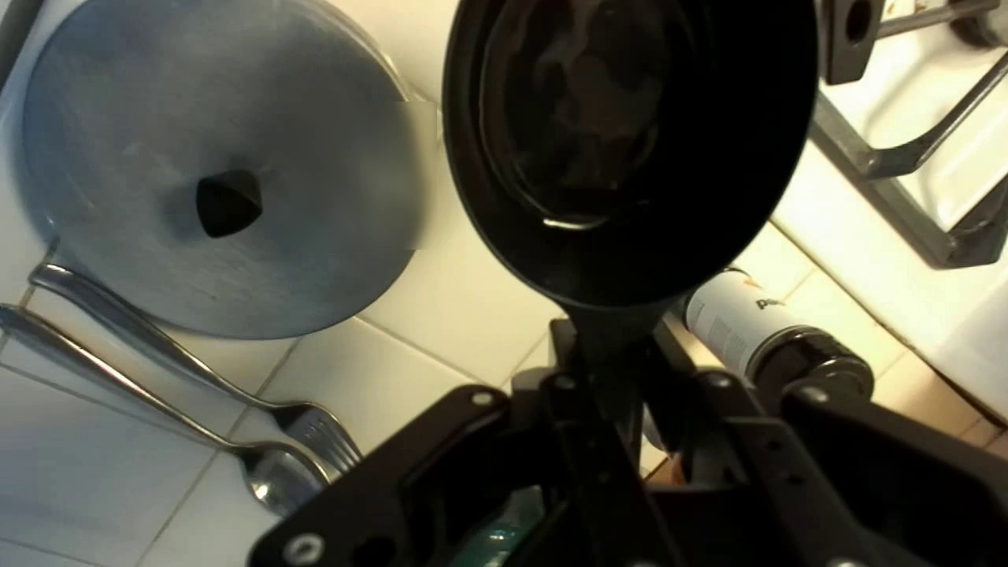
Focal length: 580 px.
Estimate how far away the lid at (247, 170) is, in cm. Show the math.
Real size ~ 17.2 cm
Edge pixels: (13, 170), (431, 170)
Size in pixels = 431 - 13 = 418 px
Depth = focal length * real size / size in pixels = 580 * 17.2 / 418 = 23.9 cm
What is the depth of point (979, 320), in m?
0.40
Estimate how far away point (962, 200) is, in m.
0.36
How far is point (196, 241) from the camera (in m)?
0.24
